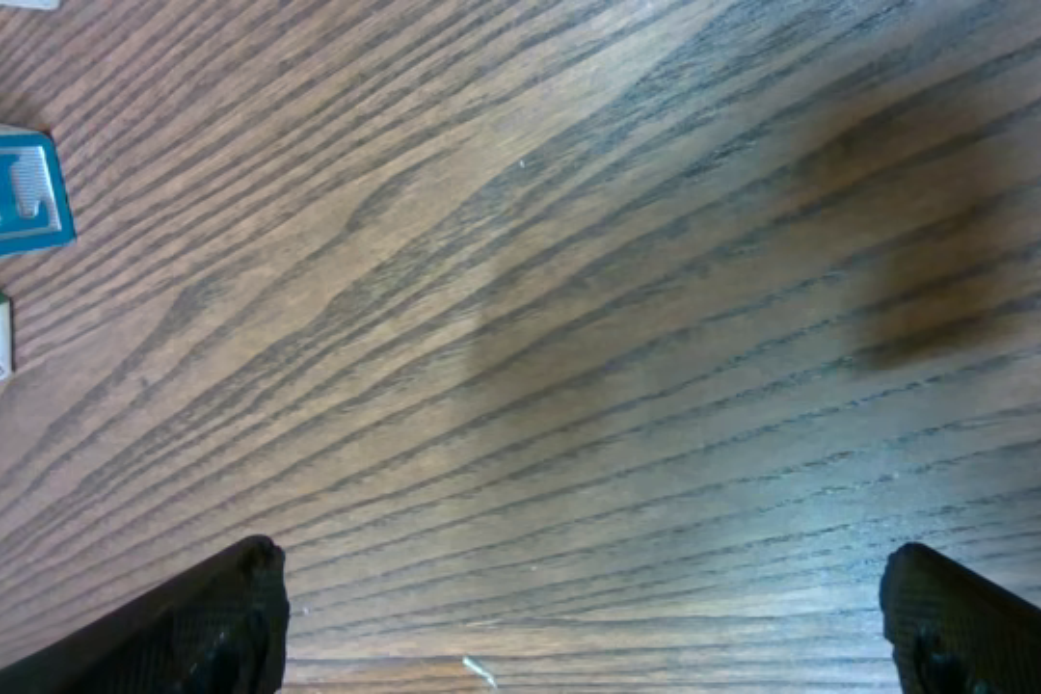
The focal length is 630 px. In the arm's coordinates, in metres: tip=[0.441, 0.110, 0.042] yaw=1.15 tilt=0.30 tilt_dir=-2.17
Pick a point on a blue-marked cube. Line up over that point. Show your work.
Blue-marked cube: at (29, 205)
Spot straight below the gripper: (663, 425)
Gap right in the picture: about -0.167 m
Gap up in the picture: about 0.041 m
Picture right, in the arm's axes = (cos(yaw), sin(yaw)) = (cos(1.15), sin(1.15)) = (0.408, 0.913)
Picture up, in the arm's axes = (-sin(yaw), cos(yaw)) = (-0.913, 0.408)
Move = gap right * picture right + gap up * picture up = -0.167 * (0.408, 0.913) + 0.041 * (-0.913, 0.408) = (-0.106, -0.136) m
Target = tip + move = (0.441, 0.110) + (-0.106, -0.136) = (0.335, -0.026) m
Distance to move = sqrt((-0.106)^2 + (-0.136)^2) = 0.172 m
Lined up before the move (within 0.02 m)? 0.172 >= 0.02, so no
